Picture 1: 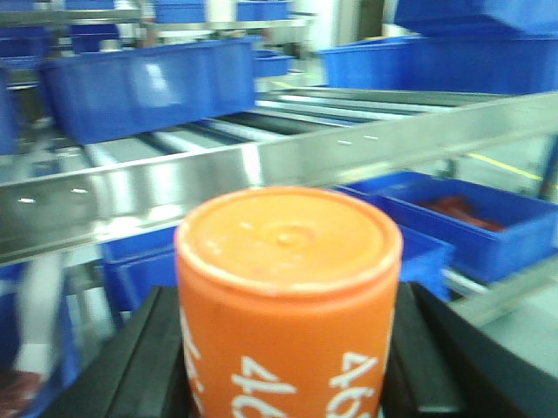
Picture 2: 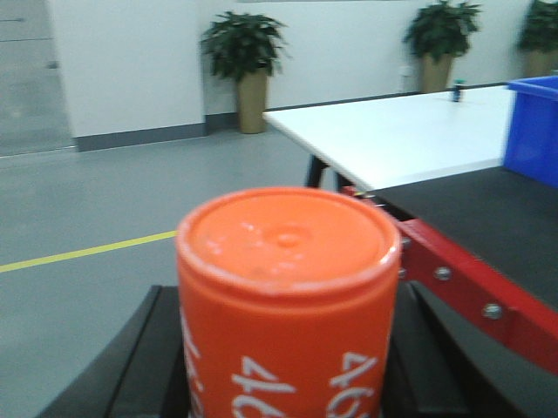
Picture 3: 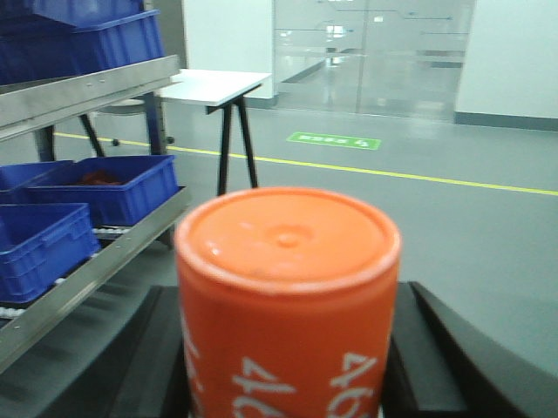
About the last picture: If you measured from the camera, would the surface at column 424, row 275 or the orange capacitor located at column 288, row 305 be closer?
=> The closer one is the orange capacitor located at column 288, row 305.
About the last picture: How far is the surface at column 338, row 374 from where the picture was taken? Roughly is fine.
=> Roughly 7 centimetres from the viewpoint.
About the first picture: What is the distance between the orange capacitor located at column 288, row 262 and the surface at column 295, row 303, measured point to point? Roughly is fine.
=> Straight line: 1 centimetre.
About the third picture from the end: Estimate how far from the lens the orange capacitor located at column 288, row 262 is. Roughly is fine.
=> Depth: 8 centimetres.
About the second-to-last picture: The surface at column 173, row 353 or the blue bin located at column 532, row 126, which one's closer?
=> The surface at column 173, row 353, by the look of it.
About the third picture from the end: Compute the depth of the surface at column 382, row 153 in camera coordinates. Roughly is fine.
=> Depth: 81 centimetres.
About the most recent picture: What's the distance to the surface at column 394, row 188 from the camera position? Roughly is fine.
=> About 278 centimetres.
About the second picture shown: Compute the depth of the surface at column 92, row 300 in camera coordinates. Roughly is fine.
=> The surface at column 92, row 300 sits about 196 centimetres away.
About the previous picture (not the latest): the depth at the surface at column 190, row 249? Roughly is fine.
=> 8 centimetres, roughly.
